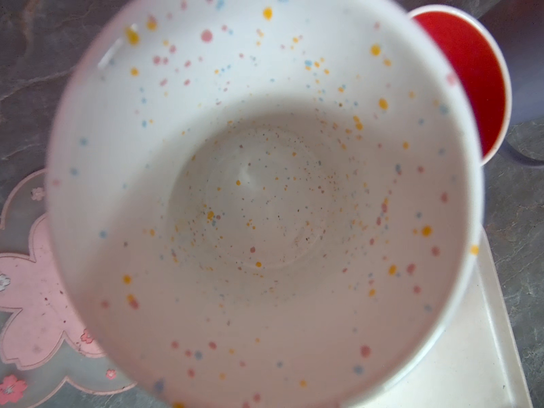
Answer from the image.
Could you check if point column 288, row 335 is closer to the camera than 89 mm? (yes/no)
Yes
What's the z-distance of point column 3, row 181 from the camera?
156 mm
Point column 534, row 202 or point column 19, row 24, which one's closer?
Point column 19, row 24
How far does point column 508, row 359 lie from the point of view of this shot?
227 mm
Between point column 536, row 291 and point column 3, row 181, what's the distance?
482 mm
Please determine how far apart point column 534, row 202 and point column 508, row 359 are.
153 mm
